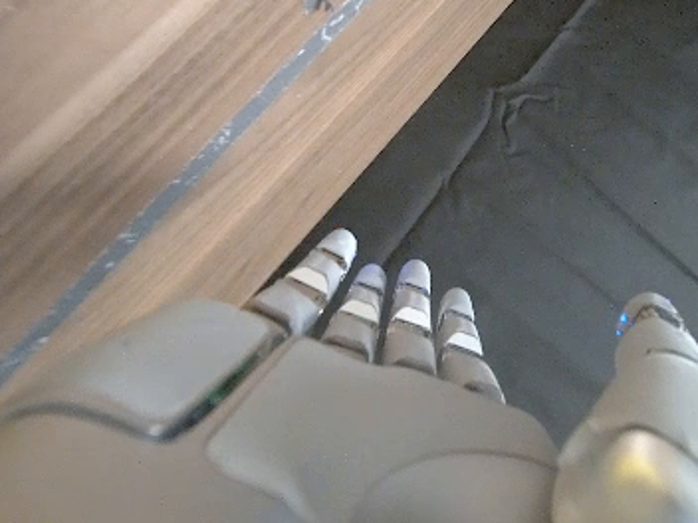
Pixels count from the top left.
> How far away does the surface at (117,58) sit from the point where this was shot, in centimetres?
17 cm
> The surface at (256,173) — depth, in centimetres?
31 cm
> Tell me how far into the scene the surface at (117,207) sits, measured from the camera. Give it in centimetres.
23 cm
